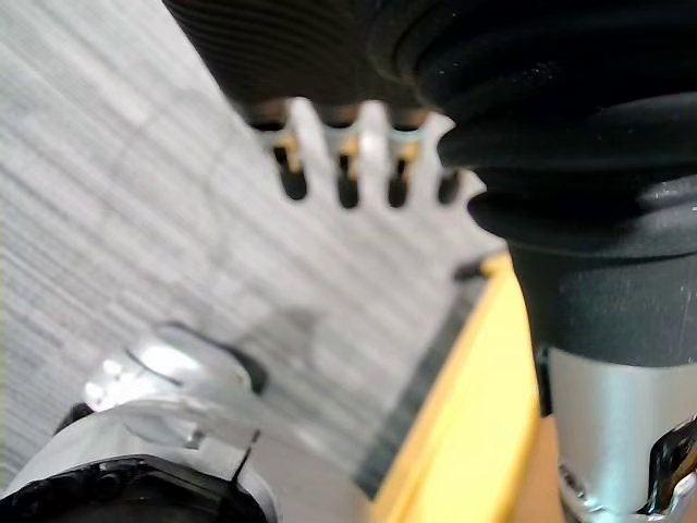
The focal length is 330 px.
In terms of distance to the camera, which is greater: pixel (279, 284) or pixel (111, 423)?
A) pixel (111, 423) B) pixel (279, 284)

B)

Tell me the distance between pixel (72, 179) and pixel (660, 487).
A) 119.8 cm B) 67.0 cm

B)

If I'm looking through this camera, how far away is pixel (69, 186)?
A) 48.6 cm B) 198.8 cm C) 24.0 cm D) 98.2 cm

A)

